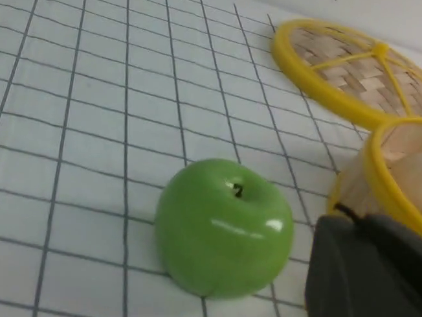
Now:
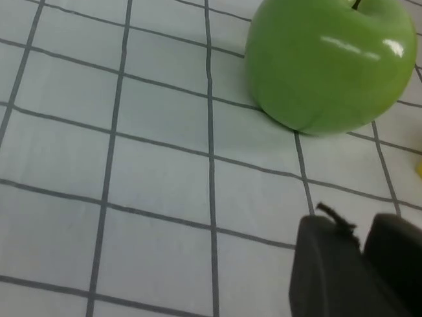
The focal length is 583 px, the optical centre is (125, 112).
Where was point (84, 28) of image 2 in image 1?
[14, 206]
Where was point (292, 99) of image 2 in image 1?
[194, 271]
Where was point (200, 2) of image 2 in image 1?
[120, 173]
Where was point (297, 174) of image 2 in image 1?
out of view
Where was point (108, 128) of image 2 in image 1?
[31, 304]
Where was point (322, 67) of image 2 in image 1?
[214, 246]
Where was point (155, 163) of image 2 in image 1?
out of view
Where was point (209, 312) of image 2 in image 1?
out of view
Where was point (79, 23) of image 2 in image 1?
[10, 202]
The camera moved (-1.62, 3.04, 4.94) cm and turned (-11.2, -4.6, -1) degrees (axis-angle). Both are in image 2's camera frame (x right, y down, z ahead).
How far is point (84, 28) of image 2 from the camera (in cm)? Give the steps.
In image 1: (14, 206)
Lens distortion: small
Without the rotation = (14, 206) rotated by (11.2, 4.6, 1) degrees = (62, 89)
Shift in y = 89 - 28 = 61 px
Pixels from centre = 89 - 112 = -23 px
Depth = (focal length * move down - pixels from centre * move ahead) / shift = (583 * 3.04 - (-23) * 4.94) / 61 = (1772.32 - (-113.62)) / 61 = 1885.94 / 61 = 30.9 cm
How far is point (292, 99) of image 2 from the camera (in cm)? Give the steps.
In image 1: (194, 271)
Lens distortion: small
Without the rotation = (194, 271) rotated by (11.2, 4.6, 1) degrees = (237, 156)
Shift in y = 156 - 99 = 57 px
Pixels from centre = 156 - 112 = 44 px
Depth = (focal length * move down - pixels from centre * move ahead) / shift = (583 * 3.04 - 44 * 4.94) / 57 = (1772.32 - 217.36) / 57 = 1554.96 / 57 = 27.3 cm
